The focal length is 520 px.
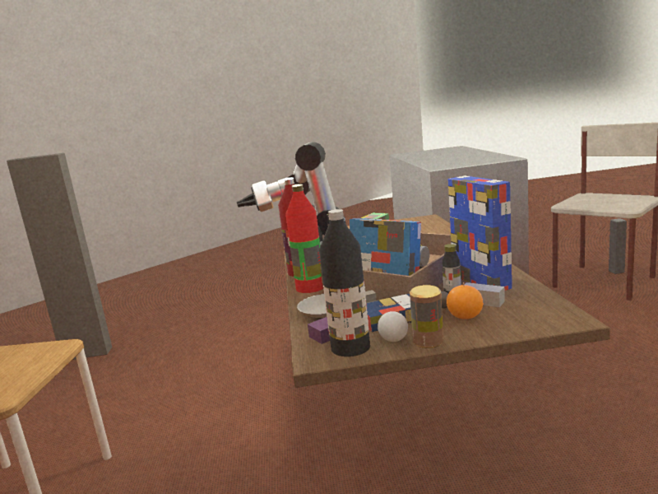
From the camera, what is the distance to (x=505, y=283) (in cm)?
136.8

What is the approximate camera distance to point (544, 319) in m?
1.182

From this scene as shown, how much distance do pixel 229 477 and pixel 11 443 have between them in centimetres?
97.6

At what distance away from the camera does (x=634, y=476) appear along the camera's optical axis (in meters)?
1.513

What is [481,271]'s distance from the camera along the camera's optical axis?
139.4 centimetres

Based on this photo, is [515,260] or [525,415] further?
[515,260]

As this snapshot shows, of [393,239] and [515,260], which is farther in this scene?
[515,260]

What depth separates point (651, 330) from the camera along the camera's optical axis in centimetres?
233.1

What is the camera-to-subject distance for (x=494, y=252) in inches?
52.44

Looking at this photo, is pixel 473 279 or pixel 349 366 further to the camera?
pixel 473 279

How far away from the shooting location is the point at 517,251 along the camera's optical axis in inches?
100.45

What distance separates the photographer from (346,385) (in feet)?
7.120

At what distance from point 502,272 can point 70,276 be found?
7.057 feet

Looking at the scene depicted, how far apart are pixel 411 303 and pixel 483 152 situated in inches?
76.52

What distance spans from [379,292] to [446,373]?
36.81 inches

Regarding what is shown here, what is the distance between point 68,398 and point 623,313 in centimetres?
263.0

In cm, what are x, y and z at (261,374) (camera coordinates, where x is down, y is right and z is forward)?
(57.4, -30.3, 234.6)

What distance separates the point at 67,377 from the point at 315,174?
1703 millimetres

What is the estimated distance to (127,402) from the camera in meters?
2.241

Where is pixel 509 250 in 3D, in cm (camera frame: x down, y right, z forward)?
(1.0, 46.9, 135.0)

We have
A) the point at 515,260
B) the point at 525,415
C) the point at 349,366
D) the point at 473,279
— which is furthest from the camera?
the point at 515,260

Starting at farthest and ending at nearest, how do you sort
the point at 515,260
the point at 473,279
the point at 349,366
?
the point at 515,260 → the point at 473,279 → the point at 349,366

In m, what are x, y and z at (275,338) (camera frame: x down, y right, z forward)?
(0.475, -0.275, 2.690)
